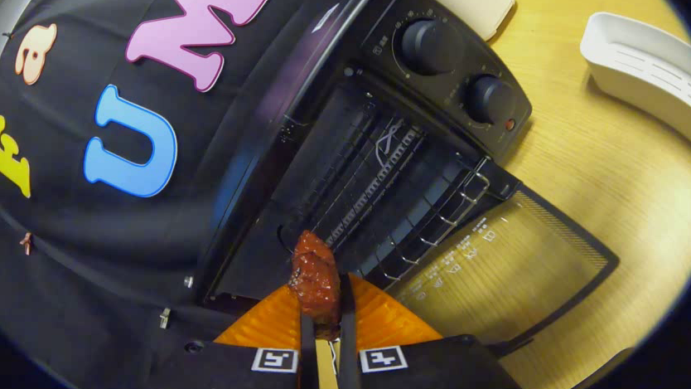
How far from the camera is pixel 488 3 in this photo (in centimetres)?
20.3

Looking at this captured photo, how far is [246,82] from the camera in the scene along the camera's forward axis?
580mm

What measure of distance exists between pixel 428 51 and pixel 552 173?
0.16 meters

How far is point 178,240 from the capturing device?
2.414 feet

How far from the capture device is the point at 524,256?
169mm

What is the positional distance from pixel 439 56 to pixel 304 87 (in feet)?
0.25

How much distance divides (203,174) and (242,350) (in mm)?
706

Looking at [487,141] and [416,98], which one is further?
[487,141]

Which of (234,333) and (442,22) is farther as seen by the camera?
(442,22)

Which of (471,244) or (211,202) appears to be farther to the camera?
(211,202)

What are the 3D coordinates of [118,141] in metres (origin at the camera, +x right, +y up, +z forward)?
(-0.630, 0.149, 0.544)

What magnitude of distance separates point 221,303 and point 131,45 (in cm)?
73.5

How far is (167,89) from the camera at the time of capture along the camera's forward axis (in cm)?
52.9

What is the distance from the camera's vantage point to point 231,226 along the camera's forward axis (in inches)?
6.61

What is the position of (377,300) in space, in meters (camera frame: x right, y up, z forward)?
(0.015, -0.055, 0.114)

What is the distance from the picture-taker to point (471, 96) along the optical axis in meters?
0.15

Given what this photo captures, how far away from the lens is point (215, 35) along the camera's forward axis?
0.49 m
